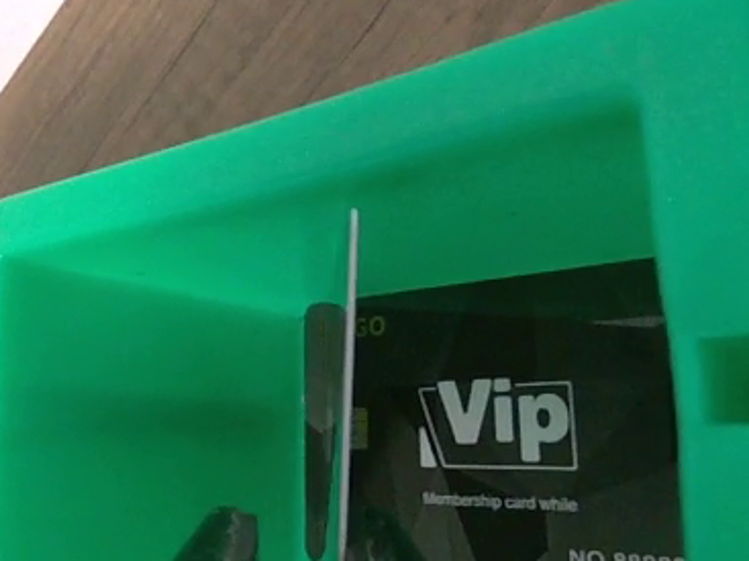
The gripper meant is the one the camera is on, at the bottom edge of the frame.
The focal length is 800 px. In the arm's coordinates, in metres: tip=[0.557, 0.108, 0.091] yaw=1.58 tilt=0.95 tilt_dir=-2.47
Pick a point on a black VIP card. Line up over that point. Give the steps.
Black VIP card: pixel (517, 425)
Spot straight below the gripper: (516, 535)
Error right in the picture ~ 0.002 m
Error up in the picture ~ 0.018 m
Picture right, in the arm's axes = (cos(yaw), sin(yaw)) = (cos(1.58), sin(1.58)) = (-0.009, 1.000)
Picture up, in the arm's axes = (-sin(yaw), cos(yaw)) = (-1.000, -0.009)
Move = error right * picture right + error up * picture up = 0.002 * (-0.009, 1.000) + 0.018 * (-1.000, -0.009) = (-0.018, 0.002) m
Target = tip + move = (0.557, 0.108) + (-0.018, 0.002) = (0.539, 0.110) m
Distance to move = sqrt((-0.018)**2 + 0.002**2) = 0.018 m
Lined up before the move (within 0.02 m)? 0.018 < 0.02, so yes
